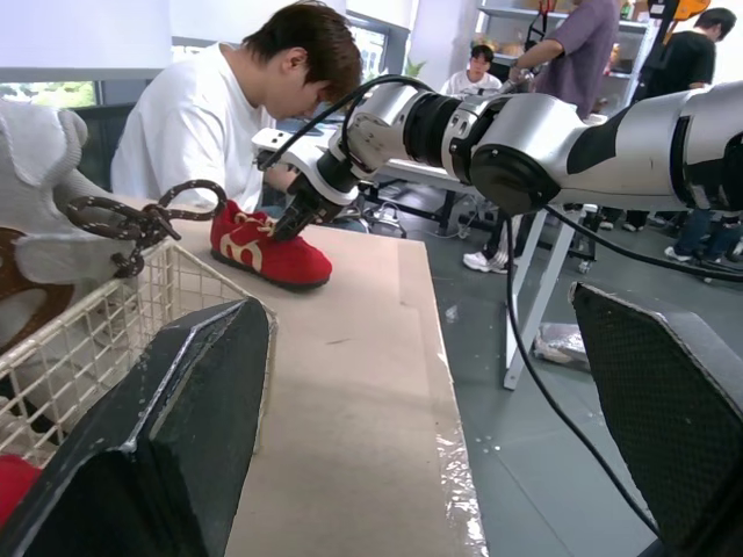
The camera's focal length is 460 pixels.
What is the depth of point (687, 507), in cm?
6.5
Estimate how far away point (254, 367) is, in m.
0.091
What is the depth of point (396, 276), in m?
0.562
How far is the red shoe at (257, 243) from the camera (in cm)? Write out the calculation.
True size ~ 14.5 cm
Edges: (212, 225), (330, 274)
Apparent size = sqrt((330 - 212)**2 + (274 - 225)**2) = 128 px
Distance = focal length * true size / apparent size = 460 * 14.5 / 128 = 52.1 cm
